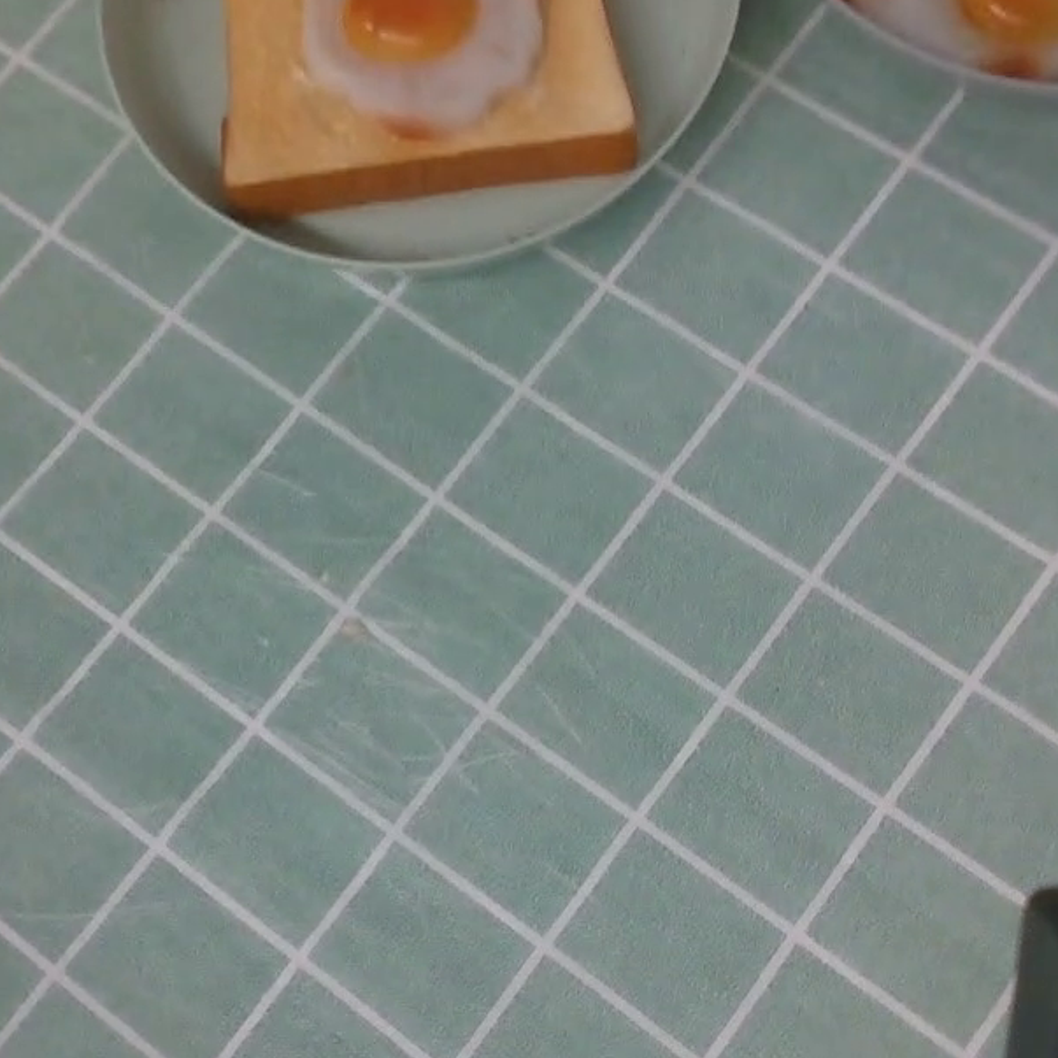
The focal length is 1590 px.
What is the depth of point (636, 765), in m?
0.41
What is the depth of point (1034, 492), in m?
0.42
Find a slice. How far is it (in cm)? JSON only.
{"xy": [321, 158], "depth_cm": 45.1}
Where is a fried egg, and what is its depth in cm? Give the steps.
Position in the image: (423, 30)
Edge pixels: (302, 48), (541, 48)
Apparent size = 541 − 302 = 239 px
Actual size ≈ 6.9 cm
Distance from the camera = focal length × actual size ÷ apparent size = 1590 × 6.9 ÷ 239 = 45.9 cm
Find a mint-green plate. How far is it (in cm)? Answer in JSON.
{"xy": [150, 18], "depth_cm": 48.6}
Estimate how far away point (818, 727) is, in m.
0.41
